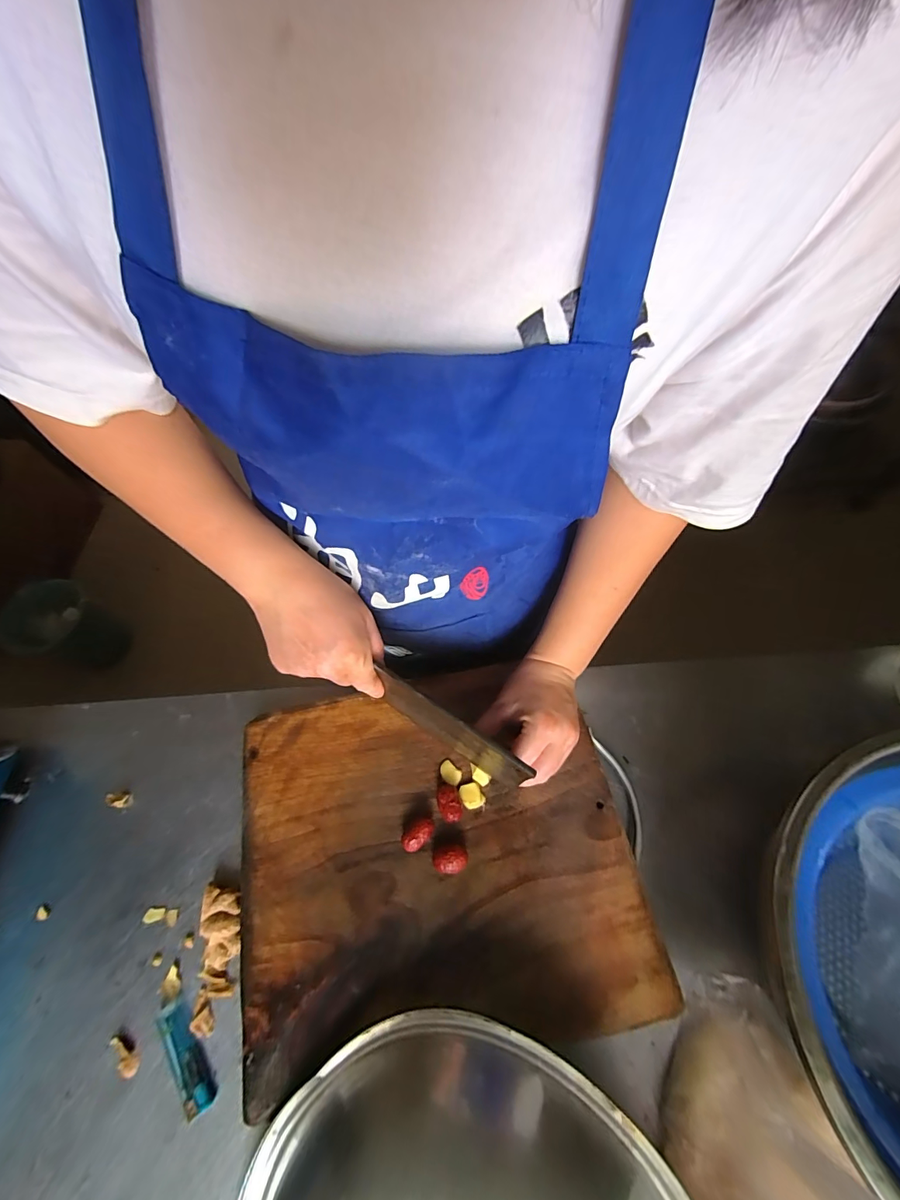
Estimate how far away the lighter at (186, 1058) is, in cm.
36.5
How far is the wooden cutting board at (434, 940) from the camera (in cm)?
41.2
